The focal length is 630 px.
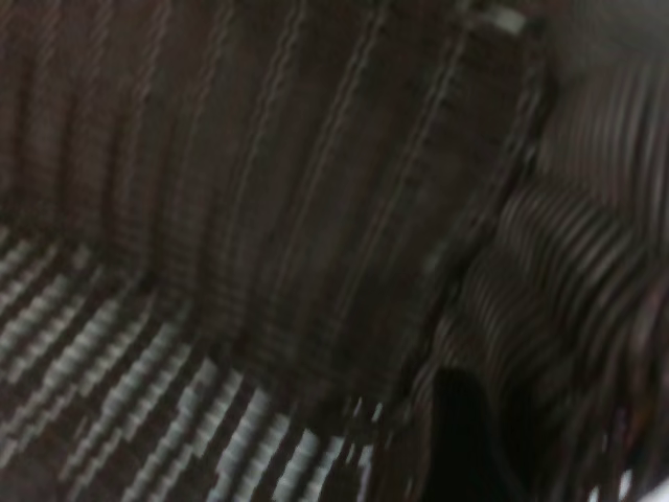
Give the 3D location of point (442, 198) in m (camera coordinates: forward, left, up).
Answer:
(0.197, -0.035, 0.018)

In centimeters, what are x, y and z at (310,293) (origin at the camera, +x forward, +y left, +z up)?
(22.4, 0.6, -1.3)

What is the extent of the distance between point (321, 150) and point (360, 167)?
0.01m

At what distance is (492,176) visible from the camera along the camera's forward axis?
0.621 ft

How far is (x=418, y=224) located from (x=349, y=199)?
2.4 cm

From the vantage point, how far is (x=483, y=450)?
0.312ft

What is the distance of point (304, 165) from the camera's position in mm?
212

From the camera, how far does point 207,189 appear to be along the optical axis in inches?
9.02

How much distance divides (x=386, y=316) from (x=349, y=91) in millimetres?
75

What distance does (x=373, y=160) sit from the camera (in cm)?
20.2

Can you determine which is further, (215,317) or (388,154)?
(215,317)

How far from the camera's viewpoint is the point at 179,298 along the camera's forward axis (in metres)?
0.25

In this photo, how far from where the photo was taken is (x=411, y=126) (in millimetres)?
195

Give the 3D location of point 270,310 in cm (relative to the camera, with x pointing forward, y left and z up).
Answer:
(23.3, 2.2, -2.0)

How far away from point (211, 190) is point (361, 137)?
0.06 meters

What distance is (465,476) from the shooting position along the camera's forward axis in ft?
0.29

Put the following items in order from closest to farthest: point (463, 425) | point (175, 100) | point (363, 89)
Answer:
point (463, 425)
point (363, 89)
point (175, 100)

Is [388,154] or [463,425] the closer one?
[463,425]

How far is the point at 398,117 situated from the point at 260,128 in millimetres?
48

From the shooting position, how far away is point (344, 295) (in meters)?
0.22

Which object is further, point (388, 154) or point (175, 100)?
point (175, 100)

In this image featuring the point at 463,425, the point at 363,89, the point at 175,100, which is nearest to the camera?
the point at 463,425
